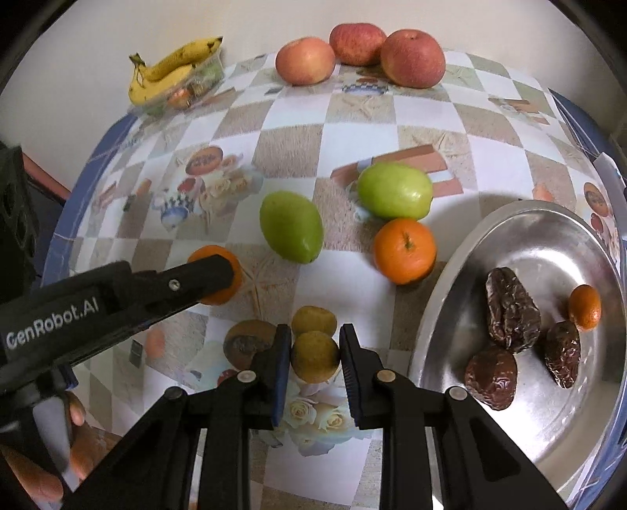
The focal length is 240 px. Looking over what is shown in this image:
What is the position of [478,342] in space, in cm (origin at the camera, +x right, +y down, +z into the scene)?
(11.0, 4.8, 12.6)

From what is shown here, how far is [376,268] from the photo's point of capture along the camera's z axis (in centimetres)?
15.9

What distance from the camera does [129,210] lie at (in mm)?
249

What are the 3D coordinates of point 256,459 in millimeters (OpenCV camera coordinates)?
(-41, 140, 134)

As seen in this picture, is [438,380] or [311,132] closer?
[438,380]

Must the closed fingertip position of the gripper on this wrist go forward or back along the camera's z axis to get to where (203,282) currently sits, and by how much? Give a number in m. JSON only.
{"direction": "back", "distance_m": 0.022}

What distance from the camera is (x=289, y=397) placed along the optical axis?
146mm

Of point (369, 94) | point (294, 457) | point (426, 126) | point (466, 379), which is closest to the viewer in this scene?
point (466, 379)

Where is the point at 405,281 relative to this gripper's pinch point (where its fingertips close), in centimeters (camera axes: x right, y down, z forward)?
(5.3, -3.0, 0.4)

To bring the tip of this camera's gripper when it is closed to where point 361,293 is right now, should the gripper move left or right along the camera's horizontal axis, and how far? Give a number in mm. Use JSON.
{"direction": "right", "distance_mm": 31}

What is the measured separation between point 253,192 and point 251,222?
0.098 feet

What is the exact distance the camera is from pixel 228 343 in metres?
0.166

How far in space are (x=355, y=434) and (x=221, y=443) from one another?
0.114 meters

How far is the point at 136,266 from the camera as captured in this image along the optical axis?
0.702 feet

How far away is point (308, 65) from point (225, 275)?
254 mm

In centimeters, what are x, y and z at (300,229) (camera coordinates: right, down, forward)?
(-0.7, -2.4, 14.3)

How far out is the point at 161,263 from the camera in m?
0.205

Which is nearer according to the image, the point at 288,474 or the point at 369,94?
the point at 288,474

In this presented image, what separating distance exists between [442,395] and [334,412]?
8.7 centimetres

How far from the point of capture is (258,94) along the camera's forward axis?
25.1 cm

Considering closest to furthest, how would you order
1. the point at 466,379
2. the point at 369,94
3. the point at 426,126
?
1. the point at 466,379
2. the point at 426,126
3. the point at 369,94

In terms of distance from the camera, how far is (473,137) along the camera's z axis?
0.160 m

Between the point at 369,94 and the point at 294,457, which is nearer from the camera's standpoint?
the point at 294,457

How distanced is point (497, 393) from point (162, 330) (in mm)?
259

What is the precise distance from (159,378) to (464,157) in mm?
330

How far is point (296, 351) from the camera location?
11.3cm

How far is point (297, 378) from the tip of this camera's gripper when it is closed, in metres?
0.043
